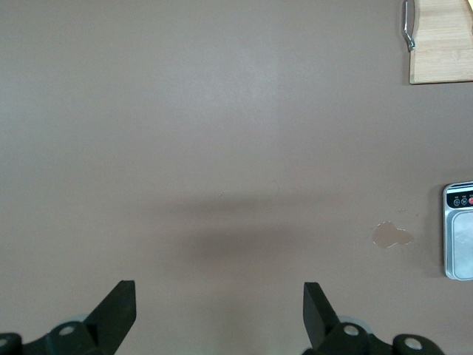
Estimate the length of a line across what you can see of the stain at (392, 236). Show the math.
True size: about 4.6 cm
Edges: (386, 248), (397, 229)
Size in the image = sqrt((397 - 386)^2 + (248 - 229)^2) = 22 px
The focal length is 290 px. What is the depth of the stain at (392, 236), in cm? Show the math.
Depth = focal length * true size / size in the image = 290 * 4.6 / 22 = 60.6 cm
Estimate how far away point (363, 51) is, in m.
0.542
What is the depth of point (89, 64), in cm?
55.0
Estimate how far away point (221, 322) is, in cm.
63.3
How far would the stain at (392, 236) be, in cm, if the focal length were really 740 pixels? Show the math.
Depth = focal length * true size / size in the image = 740 * 4.6 / 22 = 154.7 cm
